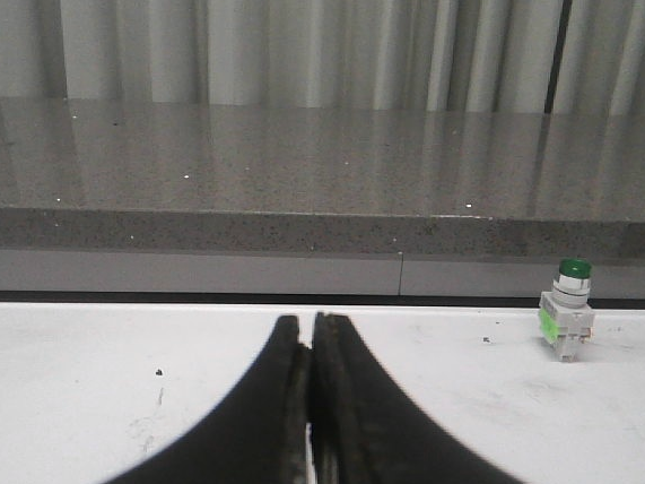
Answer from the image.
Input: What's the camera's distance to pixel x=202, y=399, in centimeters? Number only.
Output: 41.0
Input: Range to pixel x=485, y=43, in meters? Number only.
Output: 1.062
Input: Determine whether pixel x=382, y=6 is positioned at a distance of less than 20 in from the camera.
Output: No.
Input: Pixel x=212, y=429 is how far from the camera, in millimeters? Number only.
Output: 73
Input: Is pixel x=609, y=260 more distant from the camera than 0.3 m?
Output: Yes.
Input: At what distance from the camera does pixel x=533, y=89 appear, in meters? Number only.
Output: 1.101
